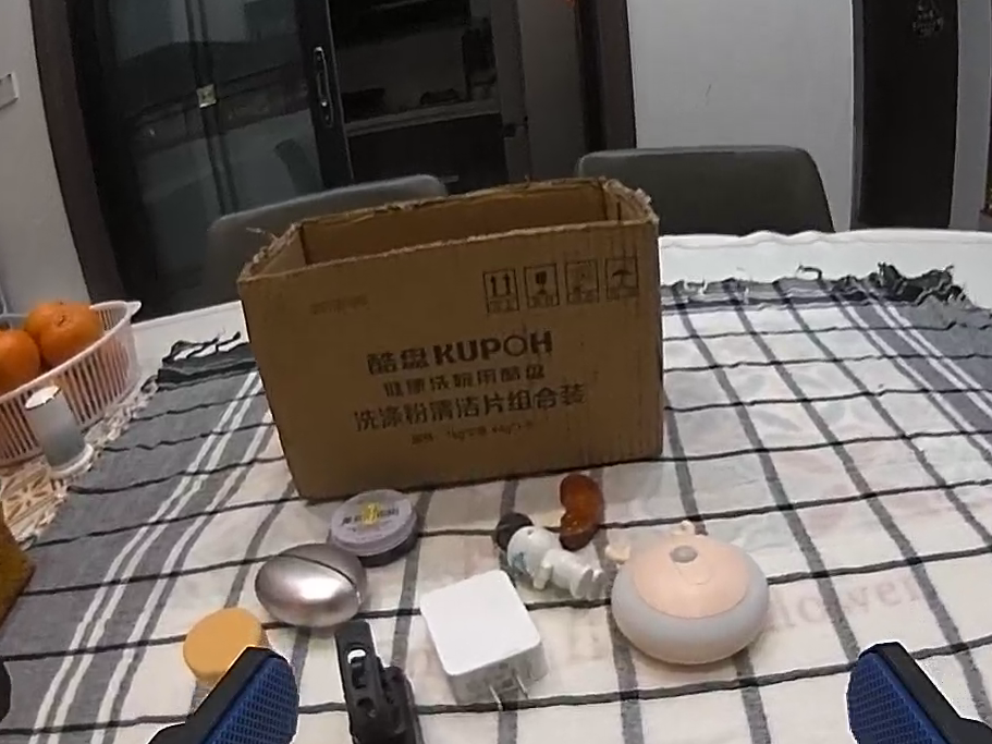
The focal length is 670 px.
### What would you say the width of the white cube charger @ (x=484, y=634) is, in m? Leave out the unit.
0.044

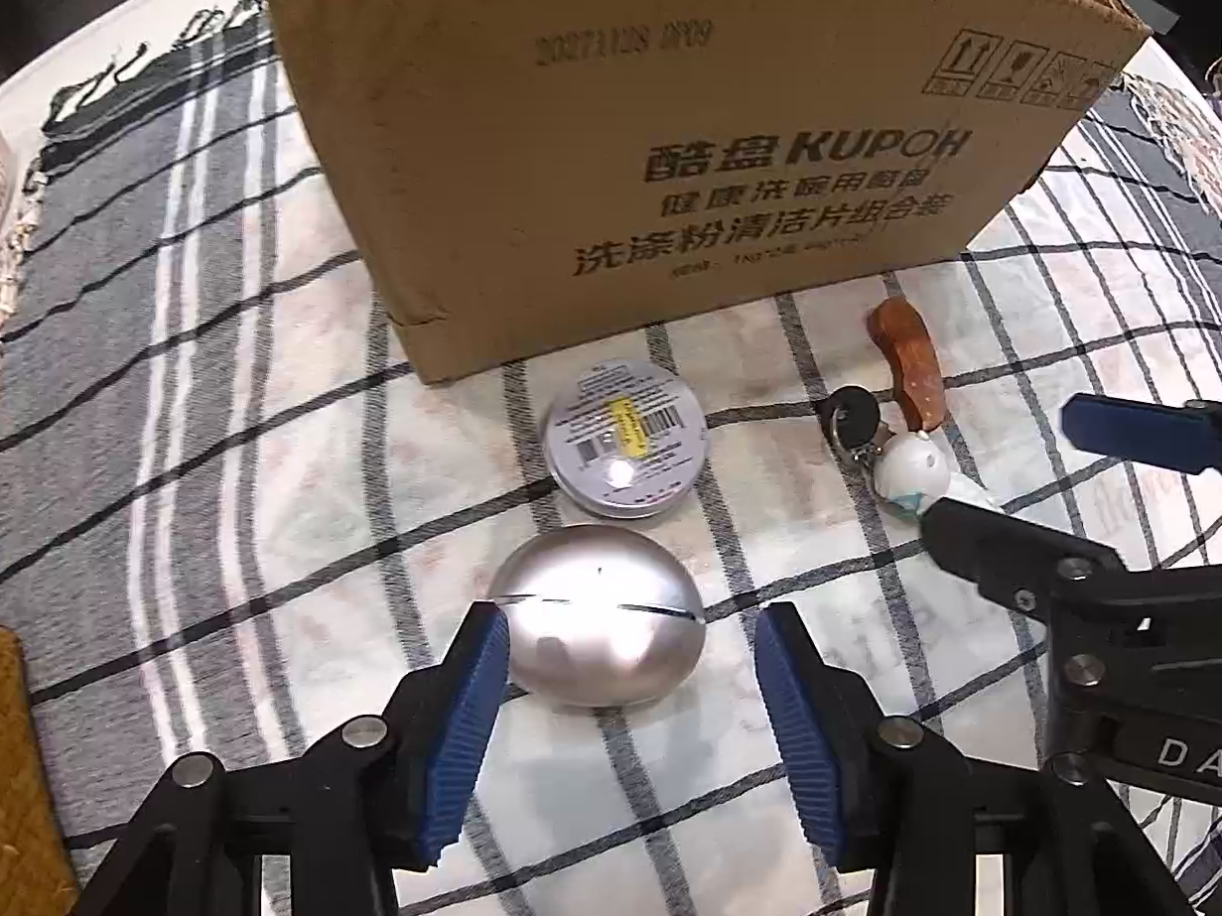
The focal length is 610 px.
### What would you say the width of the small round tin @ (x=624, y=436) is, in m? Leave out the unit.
0.050

